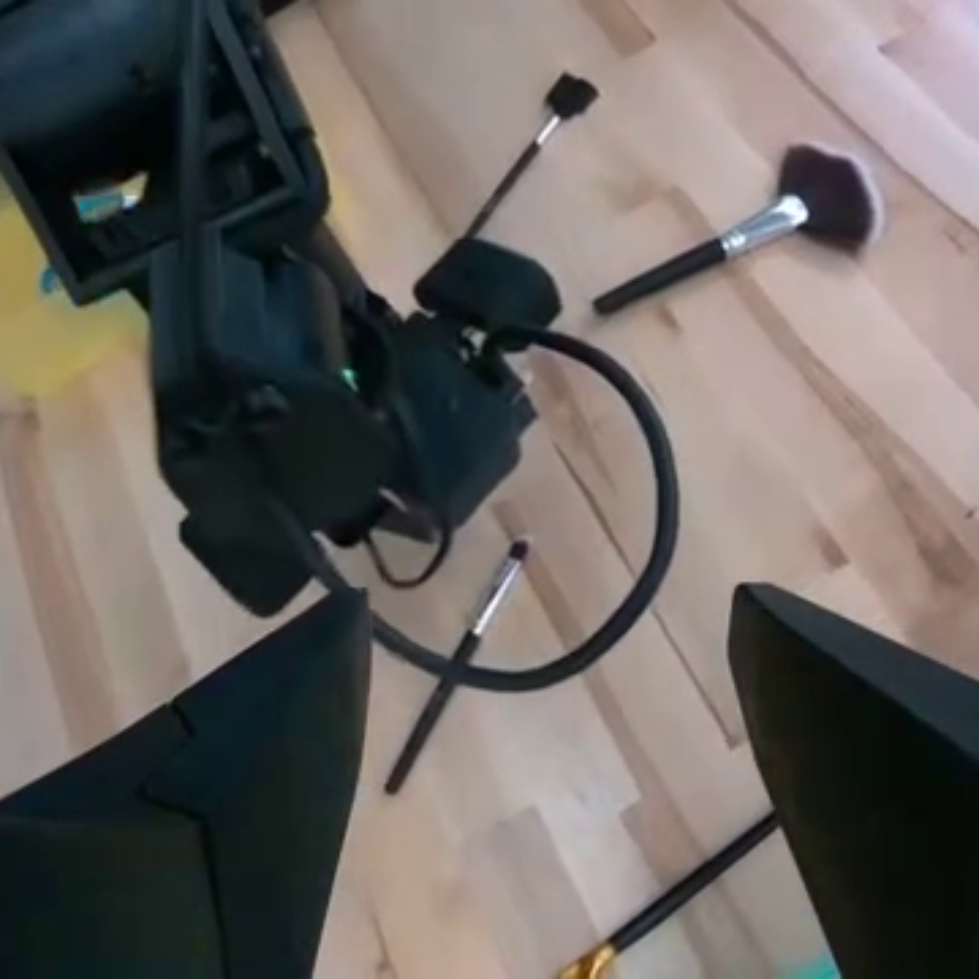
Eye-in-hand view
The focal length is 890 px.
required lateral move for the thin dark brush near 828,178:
Right
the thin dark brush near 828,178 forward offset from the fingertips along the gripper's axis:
38.5 centimetres
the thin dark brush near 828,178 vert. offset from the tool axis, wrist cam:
Up by 4.5 centimetres
